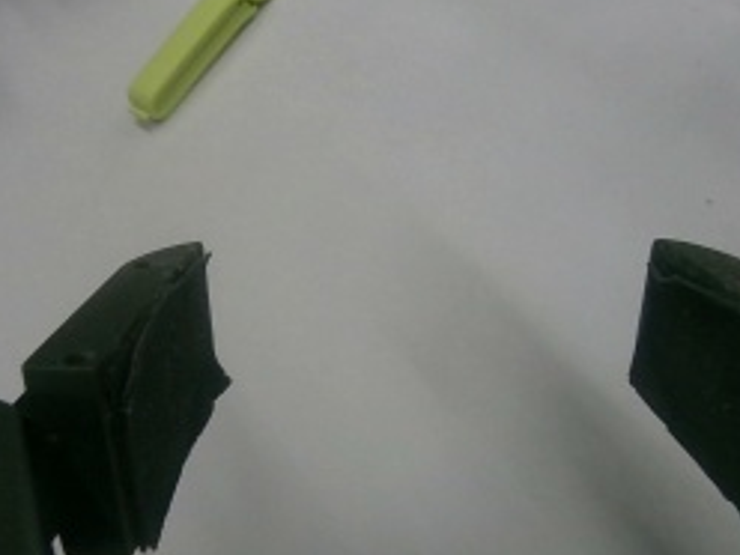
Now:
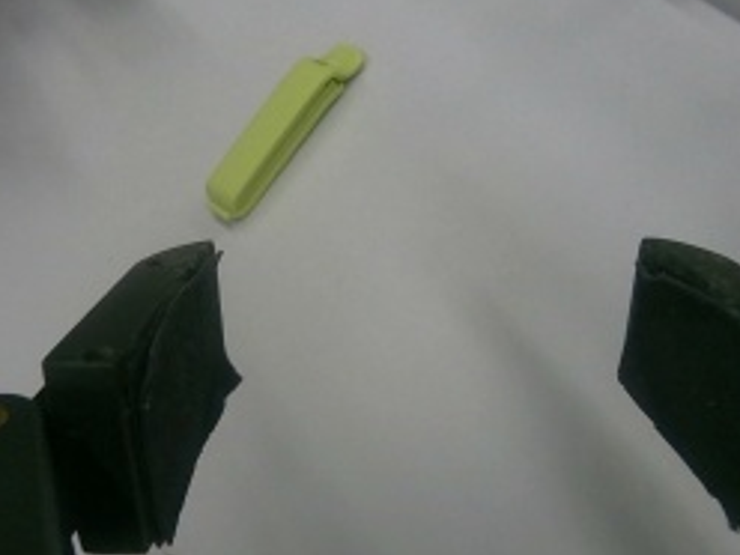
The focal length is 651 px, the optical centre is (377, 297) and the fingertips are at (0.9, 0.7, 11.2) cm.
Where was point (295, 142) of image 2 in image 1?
[212, 53]
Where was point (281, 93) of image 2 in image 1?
[198, 9]
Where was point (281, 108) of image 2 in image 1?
[198, 21]
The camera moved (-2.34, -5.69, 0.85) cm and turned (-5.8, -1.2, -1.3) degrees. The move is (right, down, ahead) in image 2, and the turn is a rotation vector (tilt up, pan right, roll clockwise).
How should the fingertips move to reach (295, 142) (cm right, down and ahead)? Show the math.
In image 1: (212, 53)
Lens distortion: small
With the camera's turn undone = (212, 53) rotated by (5.8, 1.2, 1.3) degrees = (226, -28)
Parallax in y = -28 - 142 = -170 px
Pixels from centre = -28 - 297 = -325 px
Depth = (focal length * move down - pixels from centre * move ahead) / parallax = (651 * (-5.69) - (-325) * 0.85) / (-170) = (-3704.19 - (-276.25)) / (-170) = -3427.94 / (-170) = 20.2 cm
Right of the camera = (x - centre x) * depth / focal length = (295 - 377) * 20.2 / 651 = -2.5 cm
Down from the camera = (y - centre y) * depth / focal length = (142 - 297) * 20.2 / 651 = -4.8 cm
Offset = (right, down, depth) - fingertips = (-2.5, -4.8, 20.2) - (0.9, 0.7, 11.2) = (-3.4, -5.5, 9.0) cm
If I closed now, would that point be between the fingertips? no
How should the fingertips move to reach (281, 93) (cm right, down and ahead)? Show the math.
In image 1: (198, 9)
Lens distortion: small
With the camera's turn undone = (198, 9) rotated by (5.8, 1.2, 1.3) degrees = (211, -76)
Parallax in y = -76 - 93 = -169 px
Pixels from centre = -76 - 297 = -373 px
Depth = (focal length * move down - pixels from centre * move ahead) / parallax = (651 * (-5.69) - (-373) * 0.85) / (-169) = (-3704.19 - (-317.05)) / (-169) = -3387.14 / (-169) = 20.0 cm
Right of the camera = (x - centre x) * depth / focal length = (281 - 377) * 20.0 / 651 = -2.9 cm
Down from the camera = (y - centre y) * depth / focal length = (93 - 297) * 20.0 / 651 = -6.3 cm
Offset = (right, down, depth) - fingertips = (-2.9, -6.3, 20.0) - (0.9, 0.7, 11.2) = (-3.8, -7.0, 8.8) cm
If I closed now, would that point be between the fingertips? no
